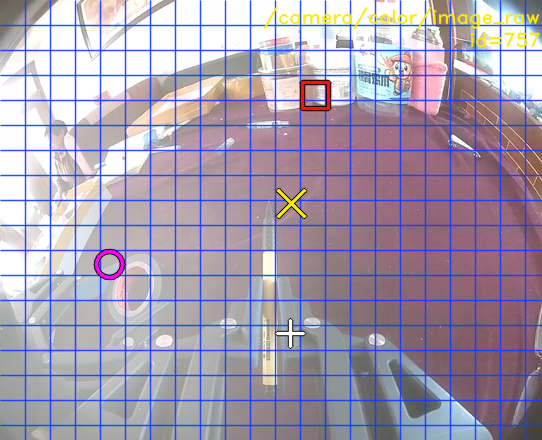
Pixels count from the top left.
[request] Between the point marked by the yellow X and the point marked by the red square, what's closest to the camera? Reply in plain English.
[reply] Of the point marked by the yellow X and the point marked by the red square, the lower depth value goes to the point marked by the yellow X.
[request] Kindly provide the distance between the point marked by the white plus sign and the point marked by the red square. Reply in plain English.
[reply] The estimated distance from the point marked by the red square to the point marked by the white plus sign is 363mm.
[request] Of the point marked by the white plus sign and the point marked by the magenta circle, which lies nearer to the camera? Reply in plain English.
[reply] Of the point marked by the white plus sign and the point marked by the magenta circle, the shallower in depth is the point marked by the white plus sign.
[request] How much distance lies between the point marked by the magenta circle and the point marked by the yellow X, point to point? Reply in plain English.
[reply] A straight line from the point marked by the magenta circle to the point marked by the yellow X would be 202mm long.
